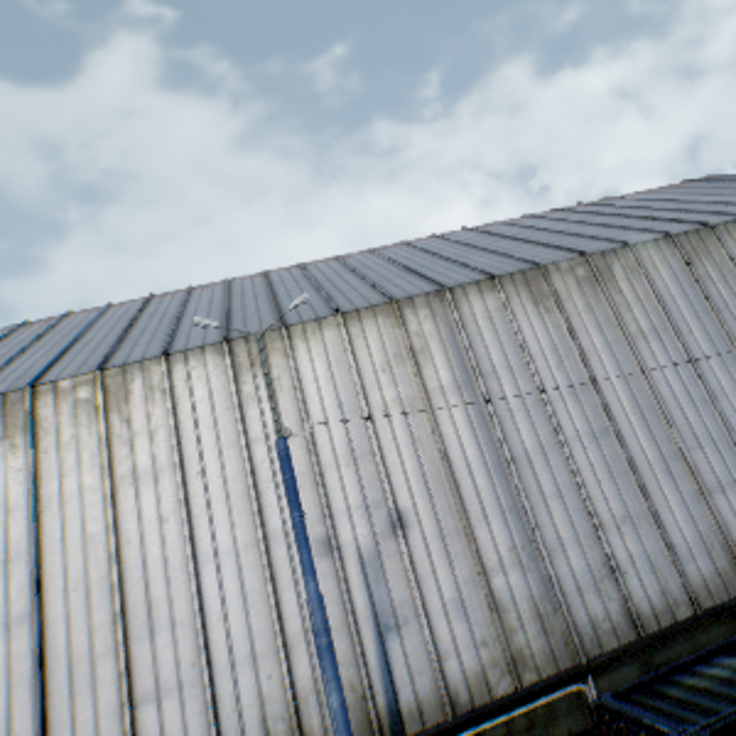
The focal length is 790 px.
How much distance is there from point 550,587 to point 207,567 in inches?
291

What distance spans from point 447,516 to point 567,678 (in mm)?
4174

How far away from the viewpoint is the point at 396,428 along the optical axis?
19.9 m

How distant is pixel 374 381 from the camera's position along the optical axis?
2042 cm

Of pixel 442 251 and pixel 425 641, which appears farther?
pixel 442 251

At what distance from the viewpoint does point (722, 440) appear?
19466 mm

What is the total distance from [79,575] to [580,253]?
571 inches

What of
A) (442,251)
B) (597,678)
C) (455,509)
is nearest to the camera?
(597,678)

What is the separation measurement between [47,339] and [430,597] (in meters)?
15.7

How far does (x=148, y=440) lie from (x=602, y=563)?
10.8 metres

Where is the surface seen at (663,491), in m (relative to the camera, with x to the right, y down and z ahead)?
(7.22, 3.03, 18.95)

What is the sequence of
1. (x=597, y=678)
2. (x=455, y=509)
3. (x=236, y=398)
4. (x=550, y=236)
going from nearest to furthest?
(x=597, y=678) < (x=455, y=509) < (x=236, y=398) < (x=550, y=236)

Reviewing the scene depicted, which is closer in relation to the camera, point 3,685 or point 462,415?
point 3,685

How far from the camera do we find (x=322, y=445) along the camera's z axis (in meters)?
19.7

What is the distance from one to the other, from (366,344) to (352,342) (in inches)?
15.0

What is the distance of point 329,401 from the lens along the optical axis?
2023cm

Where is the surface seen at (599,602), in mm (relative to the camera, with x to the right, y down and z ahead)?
(5227, 5139, 17952)

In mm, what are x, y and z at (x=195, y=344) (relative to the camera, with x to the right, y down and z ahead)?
(-4212, -726, 21308)

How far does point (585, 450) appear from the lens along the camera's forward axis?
19475 millimetres

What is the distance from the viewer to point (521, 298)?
2142 centimetres

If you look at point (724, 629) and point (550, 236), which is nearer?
point (724, 629)

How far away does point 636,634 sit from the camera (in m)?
17.6

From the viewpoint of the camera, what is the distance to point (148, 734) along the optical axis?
1735cm
